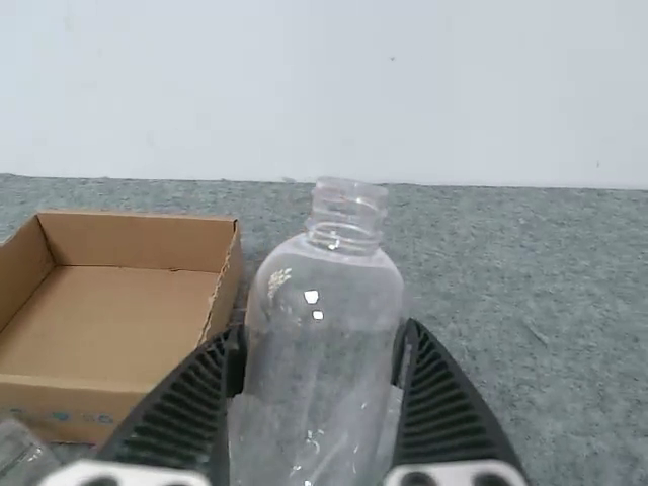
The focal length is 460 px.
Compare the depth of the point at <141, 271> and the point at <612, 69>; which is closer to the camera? The point at <141, 271>
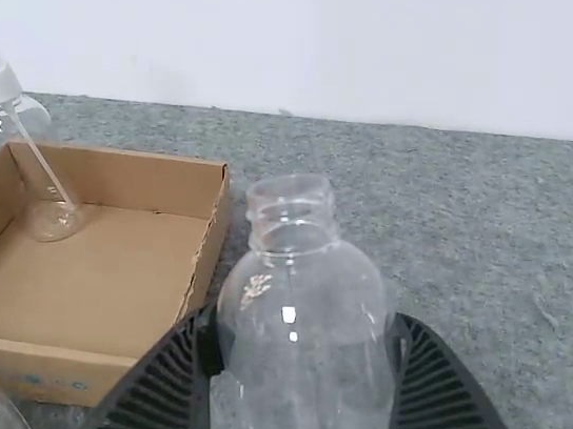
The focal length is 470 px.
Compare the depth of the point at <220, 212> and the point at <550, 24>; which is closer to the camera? The point at <220, 212>
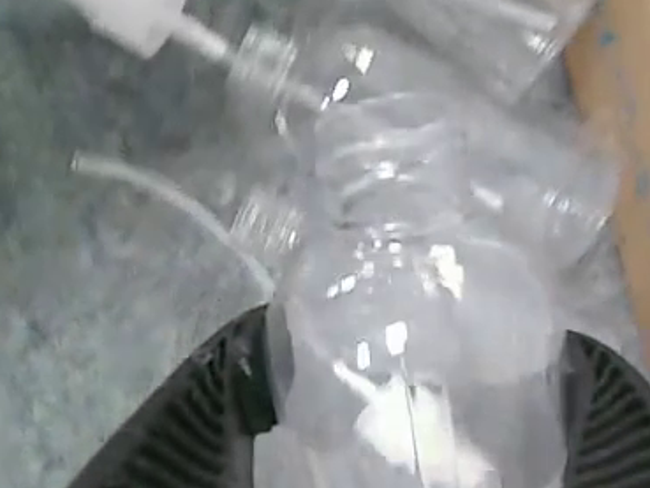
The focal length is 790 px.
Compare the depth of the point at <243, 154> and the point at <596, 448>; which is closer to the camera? The point at <596, 448>
